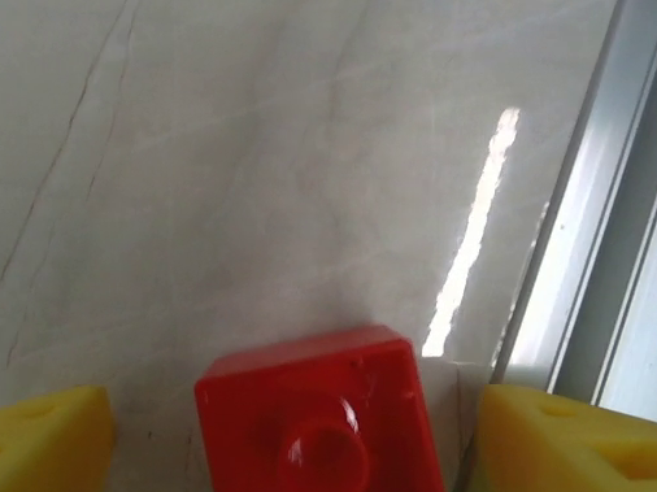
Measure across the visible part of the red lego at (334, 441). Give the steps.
Real size ~ 3.1 cm
Edges: (210, 466), (428, 423)
Apparent size = sqrt((428 - 210)**2 + (466 - 423)**2) = 222 px
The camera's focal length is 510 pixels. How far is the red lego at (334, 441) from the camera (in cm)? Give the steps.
Depth = focal length * real size / apparent size = 510 * 3.1 / 222 = 7.1 cm
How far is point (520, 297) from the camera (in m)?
0.096
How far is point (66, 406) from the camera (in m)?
0.079
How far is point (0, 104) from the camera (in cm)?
10.0
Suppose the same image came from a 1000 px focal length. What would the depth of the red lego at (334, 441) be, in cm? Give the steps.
Depth = focal length * real size / apparent size = 1000 * 3.1 / 222 = 14.0 cm
